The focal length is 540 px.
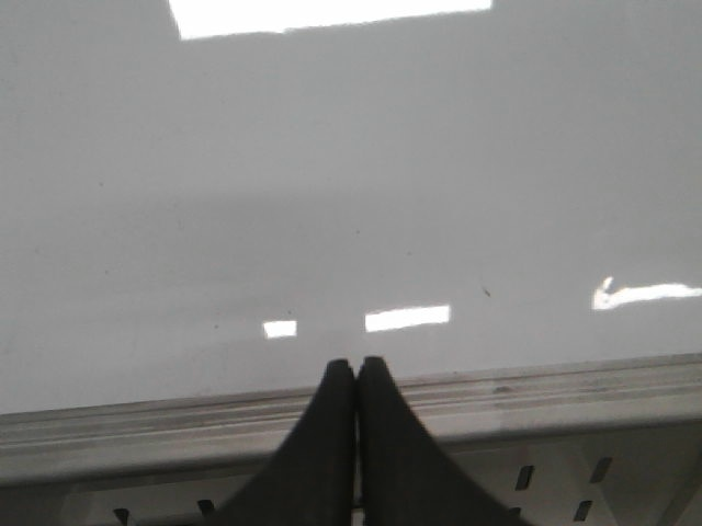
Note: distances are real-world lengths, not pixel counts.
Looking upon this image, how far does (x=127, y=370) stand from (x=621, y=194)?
0.550 feet

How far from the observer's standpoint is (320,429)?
8.4 cm

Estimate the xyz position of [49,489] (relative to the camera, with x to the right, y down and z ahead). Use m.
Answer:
(-0.091, 0.071, 0.160)

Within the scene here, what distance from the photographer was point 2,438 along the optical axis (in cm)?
15.4

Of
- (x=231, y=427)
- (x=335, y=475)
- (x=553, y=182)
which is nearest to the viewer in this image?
(x=335, y=475)

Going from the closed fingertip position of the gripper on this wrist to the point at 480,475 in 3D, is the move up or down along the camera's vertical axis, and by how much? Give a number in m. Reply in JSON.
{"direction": "down", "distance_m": 0.044}

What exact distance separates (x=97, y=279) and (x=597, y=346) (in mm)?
159

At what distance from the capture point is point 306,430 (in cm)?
8.4

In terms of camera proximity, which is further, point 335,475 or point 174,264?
point 174,264

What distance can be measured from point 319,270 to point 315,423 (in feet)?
0.291

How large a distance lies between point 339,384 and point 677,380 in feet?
0.430

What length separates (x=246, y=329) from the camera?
0.168 metres

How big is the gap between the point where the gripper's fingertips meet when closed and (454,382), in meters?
0.060

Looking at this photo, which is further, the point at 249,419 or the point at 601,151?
the point at 601,151

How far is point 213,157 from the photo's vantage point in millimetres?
172

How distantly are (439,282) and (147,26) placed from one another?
0.124 meters

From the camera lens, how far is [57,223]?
166 millimetres

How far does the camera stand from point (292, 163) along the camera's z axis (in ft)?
0.571

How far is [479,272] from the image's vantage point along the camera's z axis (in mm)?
175

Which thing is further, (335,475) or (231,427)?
(231,427)

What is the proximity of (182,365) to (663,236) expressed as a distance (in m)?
0.161

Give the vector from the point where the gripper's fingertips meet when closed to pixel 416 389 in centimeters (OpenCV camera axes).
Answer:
(1.8, 1.1, 4.9)

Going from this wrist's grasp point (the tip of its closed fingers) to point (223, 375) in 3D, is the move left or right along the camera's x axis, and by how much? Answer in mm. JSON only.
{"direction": "left", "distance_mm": 41}

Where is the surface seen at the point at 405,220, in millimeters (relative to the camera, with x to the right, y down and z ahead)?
(16, -10, 175)

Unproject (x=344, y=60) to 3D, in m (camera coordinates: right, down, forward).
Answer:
(-0.003, -0.063, 0.178)

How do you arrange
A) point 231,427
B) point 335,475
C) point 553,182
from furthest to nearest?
point 553,182
point 231,427
point 335,475

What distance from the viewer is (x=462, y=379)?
169 millimetres
